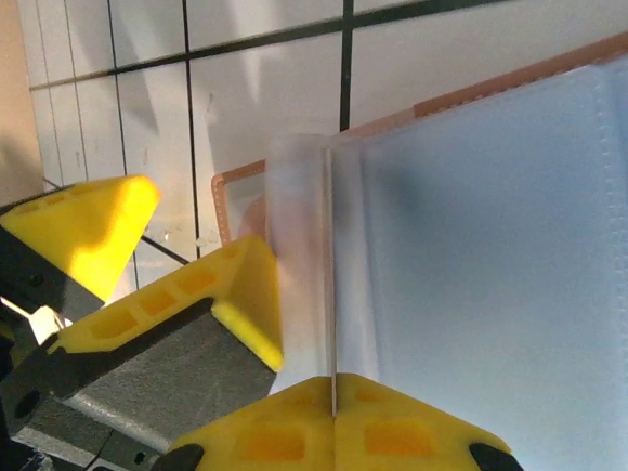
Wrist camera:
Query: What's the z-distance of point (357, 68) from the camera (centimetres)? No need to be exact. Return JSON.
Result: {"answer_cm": 12}
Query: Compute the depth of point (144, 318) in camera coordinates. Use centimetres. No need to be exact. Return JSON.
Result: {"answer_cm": 10}
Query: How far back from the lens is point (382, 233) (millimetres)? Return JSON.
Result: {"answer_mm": 107}
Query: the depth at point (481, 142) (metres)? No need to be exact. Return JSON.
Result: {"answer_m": 0.09}
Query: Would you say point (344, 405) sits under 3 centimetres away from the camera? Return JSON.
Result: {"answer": false}
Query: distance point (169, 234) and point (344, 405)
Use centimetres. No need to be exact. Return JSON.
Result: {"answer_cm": 19}
